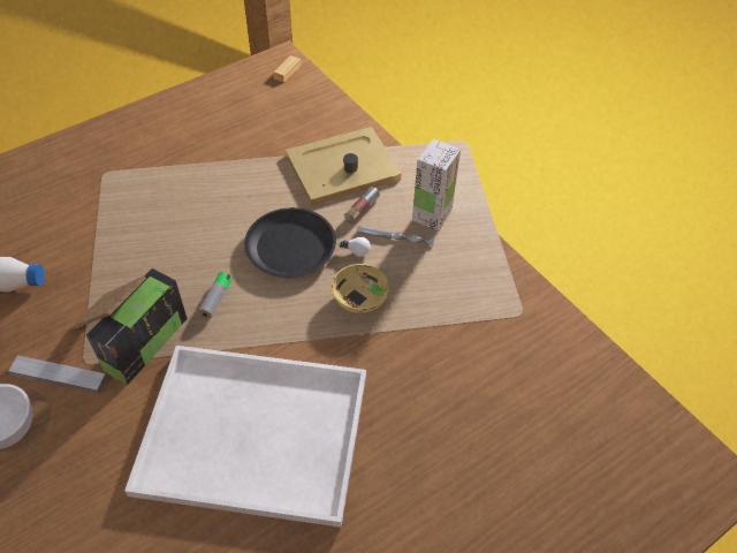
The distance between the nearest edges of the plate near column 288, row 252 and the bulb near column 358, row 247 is 0.5 cm.
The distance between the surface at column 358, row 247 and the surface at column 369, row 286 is 6.3 cm.
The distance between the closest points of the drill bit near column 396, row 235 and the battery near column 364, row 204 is 1.0 cm.
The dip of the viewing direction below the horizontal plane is 52°.
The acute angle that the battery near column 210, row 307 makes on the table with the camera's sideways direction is 73°.
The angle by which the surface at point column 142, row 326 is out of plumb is 1°.
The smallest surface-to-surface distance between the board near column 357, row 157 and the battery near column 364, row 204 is 1.1 cm.
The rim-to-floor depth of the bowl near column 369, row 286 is 2.7 cm.
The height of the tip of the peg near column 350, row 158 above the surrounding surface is 2.2 cm.
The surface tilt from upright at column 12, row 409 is 90°.
